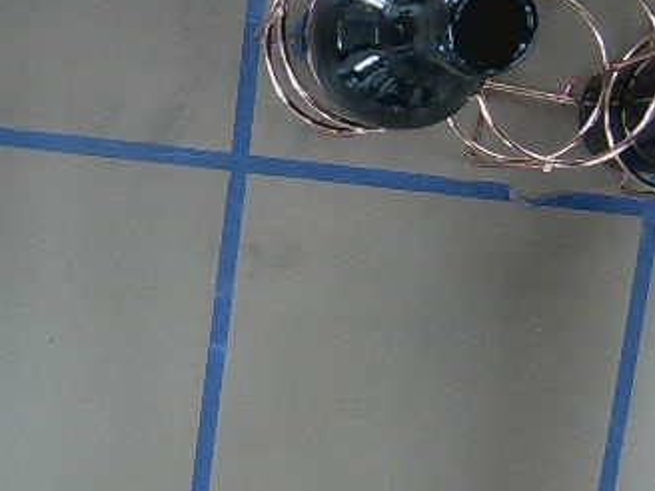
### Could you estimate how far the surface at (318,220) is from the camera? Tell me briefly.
51.4 centimetres or so.

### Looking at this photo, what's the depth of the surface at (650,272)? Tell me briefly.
Its depth is about 54.8 centimetres.

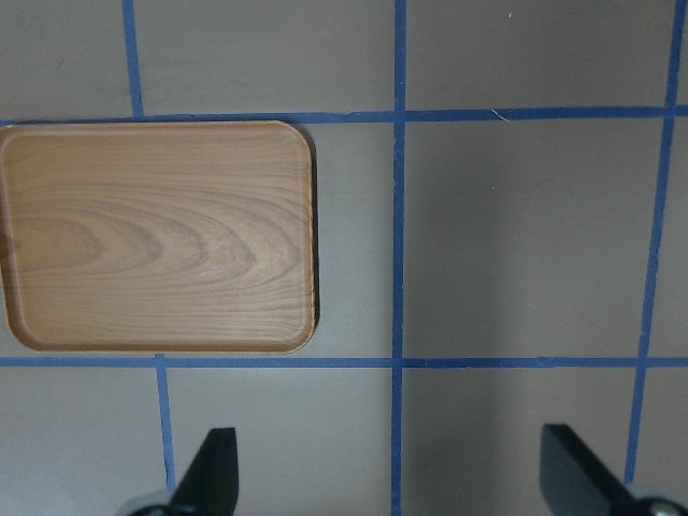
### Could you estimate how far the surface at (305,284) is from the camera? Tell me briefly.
48.7 centimetres or so.

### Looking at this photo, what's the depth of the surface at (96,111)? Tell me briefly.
Its depth is about 46.4 centimetres.

